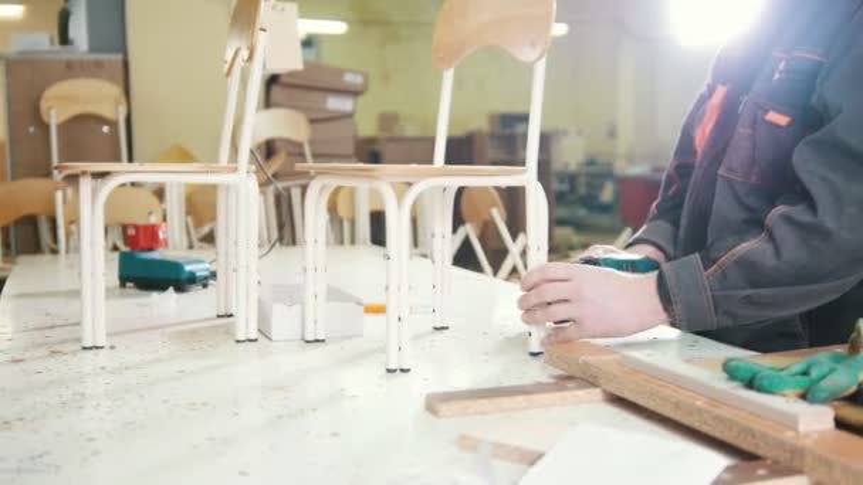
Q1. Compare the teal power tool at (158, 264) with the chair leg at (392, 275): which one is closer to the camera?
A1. The chair leg.

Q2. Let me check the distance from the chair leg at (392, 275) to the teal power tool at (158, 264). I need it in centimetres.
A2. 85.9 cm.

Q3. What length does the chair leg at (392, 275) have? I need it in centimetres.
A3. 23.4 cm.

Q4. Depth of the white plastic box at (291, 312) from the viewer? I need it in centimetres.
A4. 191.4 cm.

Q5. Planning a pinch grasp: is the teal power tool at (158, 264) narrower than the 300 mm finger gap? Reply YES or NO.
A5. YES.

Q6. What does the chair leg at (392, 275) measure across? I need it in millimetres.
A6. 18 mm.

